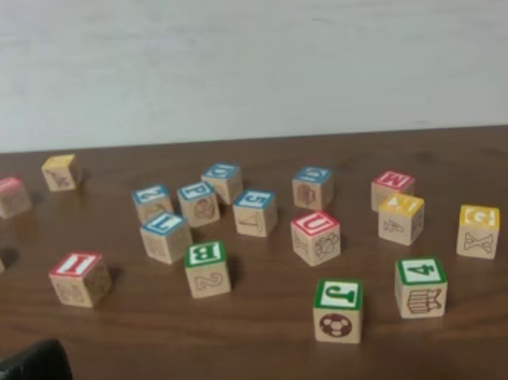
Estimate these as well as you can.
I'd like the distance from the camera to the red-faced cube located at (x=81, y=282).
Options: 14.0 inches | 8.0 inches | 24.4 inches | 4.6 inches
14.0 inches
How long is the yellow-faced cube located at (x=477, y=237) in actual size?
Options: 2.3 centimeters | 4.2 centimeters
4.2 centimeters
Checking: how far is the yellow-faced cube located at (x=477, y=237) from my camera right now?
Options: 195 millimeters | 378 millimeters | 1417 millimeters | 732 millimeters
378 millimeters
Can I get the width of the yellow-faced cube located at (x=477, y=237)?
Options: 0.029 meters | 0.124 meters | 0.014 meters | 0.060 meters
0.029 meters
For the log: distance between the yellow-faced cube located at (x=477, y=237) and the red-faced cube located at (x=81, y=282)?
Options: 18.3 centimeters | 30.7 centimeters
30.7 centimeters
